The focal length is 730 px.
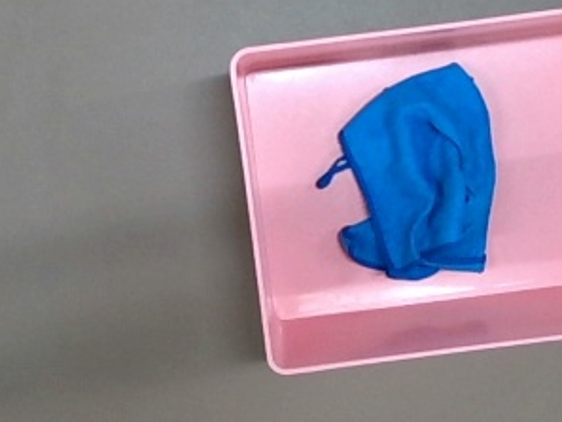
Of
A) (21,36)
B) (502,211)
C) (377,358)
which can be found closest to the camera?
(377,358)

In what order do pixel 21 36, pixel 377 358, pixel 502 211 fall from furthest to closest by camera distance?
pixel 502 211
pixel 21 36
pixel 377 358

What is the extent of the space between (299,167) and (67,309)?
236mm

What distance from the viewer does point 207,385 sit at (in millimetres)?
646

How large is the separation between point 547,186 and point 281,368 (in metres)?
0.278

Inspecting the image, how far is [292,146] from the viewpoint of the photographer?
2.023ft

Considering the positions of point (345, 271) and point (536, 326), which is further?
point (345, 271)

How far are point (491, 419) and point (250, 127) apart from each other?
13.28 inches

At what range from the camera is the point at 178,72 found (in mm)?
603

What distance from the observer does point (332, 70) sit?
609mm

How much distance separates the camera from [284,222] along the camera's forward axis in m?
0.626

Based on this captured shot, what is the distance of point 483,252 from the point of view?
0.621m

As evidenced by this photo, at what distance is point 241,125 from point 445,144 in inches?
6.89

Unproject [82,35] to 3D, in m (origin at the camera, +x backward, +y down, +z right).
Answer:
(-0.593, -0.145, -0.164)

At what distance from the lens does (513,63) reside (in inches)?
24.28

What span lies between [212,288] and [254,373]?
8.6cm

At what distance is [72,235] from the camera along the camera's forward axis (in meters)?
0.618

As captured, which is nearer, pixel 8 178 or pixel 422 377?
pixel 8 178

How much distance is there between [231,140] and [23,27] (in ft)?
0.640

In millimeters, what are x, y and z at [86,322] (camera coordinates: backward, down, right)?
(-631, 98, -171)

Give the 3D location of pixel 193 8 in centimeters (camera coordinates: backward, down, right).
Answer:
(-59.5, -16.5, -7.2)

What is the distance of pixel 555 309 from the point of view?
23.84 inches

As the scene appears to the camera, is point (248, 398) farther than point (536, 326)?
Yes
